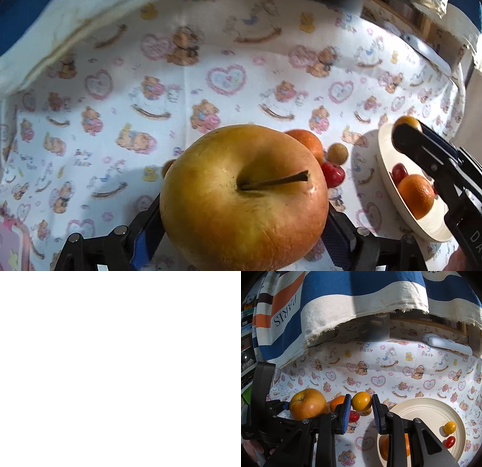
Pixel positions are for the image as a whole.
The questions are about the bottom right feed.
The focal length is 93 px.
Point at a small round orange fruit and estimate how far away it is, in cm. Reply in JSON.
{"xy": [362, 401], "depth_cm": 10.9}
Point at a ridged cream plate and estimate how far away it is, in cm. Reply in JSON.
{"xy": [429, 410], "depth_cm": 15.9}
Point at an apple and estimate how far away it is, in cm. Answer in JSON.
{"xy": [308, 404], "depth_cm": 13.3}
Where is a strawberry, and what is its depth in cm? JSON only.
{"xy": [353, 415], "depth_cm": 17.0}
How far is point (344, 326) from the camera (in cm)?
30.3
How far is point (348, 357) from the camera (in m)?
0.206
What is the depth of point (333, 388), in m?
0.262
